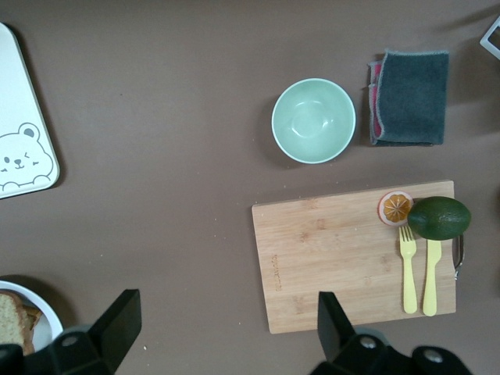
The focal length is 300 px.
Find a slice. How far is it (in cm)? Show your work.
Pixel: (394, 205)
Edge pixels: (388, 224), (400, 191)
Size in pixels = √((400 − 388)² + (224 − 191)²) = 35 px
Physical size ≈ 5.7 cm
Depth = focal length × physical size ÷ size in pixels = 300 × 5.7 ÷ 35 = 48.9 cm
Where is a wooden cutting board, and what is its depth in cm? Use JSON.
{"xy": [326, 244], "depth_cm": 50.7}
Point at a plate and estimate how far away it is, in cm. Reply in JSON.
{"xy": [49, 327], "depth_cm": 55.1}
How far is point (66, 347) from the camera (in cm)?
10.1
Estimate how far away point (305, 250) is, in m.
0.510
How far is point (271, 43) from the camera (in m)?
0.467
